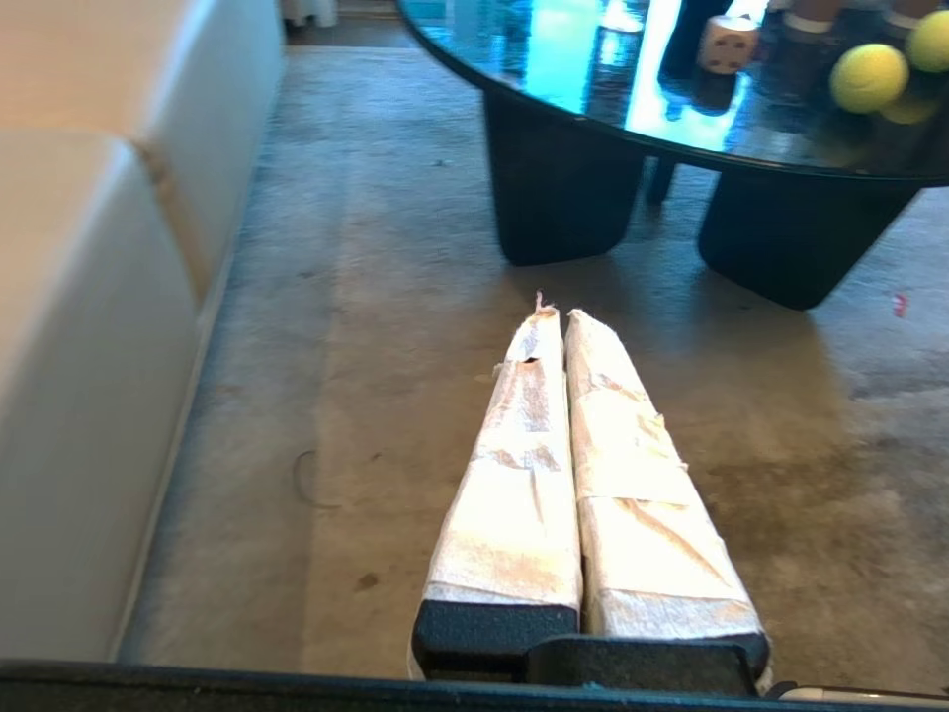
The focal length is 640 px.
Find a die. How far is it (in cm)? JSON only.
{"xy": [731, 36], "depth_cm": 69.1}
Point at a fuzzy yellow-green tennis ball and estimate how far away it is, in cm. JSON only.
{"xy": [871, 70], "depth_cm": 63.8}
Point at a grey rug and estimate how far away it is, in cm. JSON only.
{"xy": [902, 443], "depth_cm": 93.4}
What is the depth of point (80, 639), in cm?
46.4
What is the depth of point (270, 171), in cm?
128.8
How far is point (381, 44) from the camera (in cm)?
172.1
